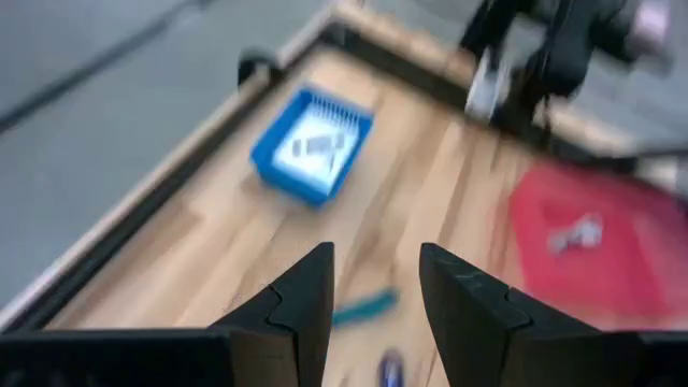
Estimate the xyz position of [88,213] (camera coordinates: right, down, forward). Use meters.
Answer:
(-0.955, 0.062, 1.274)

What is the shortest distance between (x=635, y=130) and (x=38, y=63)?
342.0 centimetres

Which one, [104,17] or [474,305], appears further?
[104,17]

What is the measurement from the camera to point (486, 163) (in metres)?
0.59

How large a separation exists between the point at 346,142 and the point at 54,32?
2.02 m

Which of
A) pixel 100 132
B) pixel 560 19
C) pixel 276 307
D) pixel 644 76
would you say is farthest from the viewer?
pixel 644 76

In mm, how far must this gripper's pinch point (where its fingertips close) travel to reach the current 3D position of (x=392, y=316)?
333

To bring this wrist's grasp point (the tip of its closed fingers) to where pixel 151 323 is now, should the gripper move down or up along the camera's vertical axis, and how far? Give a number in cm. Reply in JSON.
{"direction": "down", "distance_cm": 11.1}

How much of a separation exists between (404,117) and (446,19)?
235.9 centimetres

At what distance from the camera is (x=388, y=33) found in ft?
2.38

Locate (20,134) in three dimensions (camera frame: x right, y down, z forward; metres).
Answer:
(-1.303, -0.247, 1.377)

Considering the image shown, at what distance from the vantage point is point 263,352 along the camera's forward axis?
4.2 cm

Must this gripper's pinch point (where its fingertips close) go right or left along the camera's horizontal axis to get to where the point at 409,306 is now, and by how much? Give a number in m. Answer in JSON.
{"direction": "right", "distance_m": 0.066}

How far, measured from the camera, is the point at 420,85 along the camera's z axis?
64.9 centimetres

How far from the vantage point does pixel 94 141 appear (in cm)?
143.4

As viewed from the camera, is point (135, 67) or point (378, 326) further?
point (135, 67)

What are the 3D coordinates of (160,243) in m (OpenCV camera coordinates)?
(-0.214, 0.054, 0.398)

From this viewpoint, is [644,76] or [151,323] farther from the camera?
[644,76]

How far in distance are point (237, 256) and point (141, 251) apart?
0.10m

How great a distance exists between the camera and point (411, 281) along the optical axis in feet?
1.46

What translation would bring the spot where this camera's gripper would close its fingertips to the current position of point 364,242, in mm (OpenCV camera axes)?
(13, 41, 351)

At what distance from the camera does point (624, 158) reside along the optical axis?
1.849ft

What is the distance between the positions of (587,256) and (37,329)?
691mm

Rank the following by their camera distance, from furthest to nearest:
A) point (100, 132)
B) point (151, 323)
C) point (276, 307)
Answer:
point (100, 132)
point (151, 323)
point (276, 307)

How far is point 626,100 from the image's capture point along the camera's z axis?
2.46 meters

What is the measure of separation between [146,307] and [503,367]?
15.42 inches

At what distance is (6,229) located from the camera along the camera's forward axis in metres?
1.18
